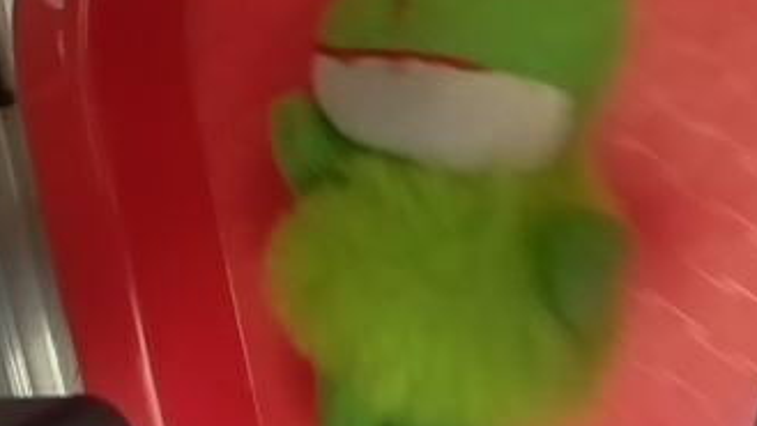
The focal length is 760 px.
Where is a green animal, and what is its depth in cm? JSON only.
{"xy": [456, 252], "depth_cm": 8.2}
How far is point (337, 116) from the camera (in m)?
0.086
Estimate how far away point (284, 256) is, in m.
0.090
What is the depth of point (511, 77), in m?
0.081
